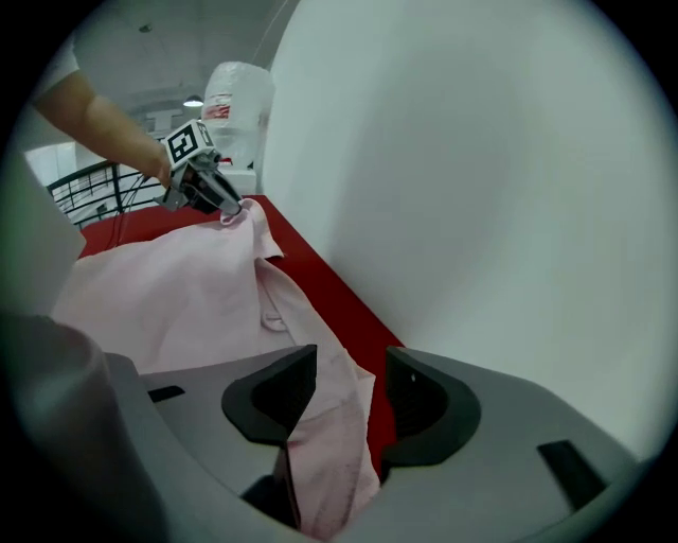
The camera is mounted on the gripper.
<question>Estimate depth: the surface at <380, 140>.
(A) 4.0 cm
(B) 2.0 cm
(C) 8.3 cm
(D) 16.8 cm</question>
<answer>(D)</answer>
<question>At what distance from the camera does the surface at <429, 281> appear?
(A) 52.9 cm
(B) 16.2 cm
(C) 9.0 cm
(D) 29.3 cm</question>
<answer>(B)</answer>
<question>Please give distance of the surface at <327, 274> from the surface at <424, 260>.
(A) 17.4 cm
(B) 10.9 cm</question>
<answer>(A)</answer>
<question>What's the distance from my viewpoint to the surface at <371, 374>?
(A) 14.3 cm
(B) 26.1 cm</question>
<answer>(A)</answer>
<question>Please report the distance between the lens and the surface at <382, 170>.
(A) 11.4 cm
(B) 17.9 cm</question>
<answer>(B)</answer>
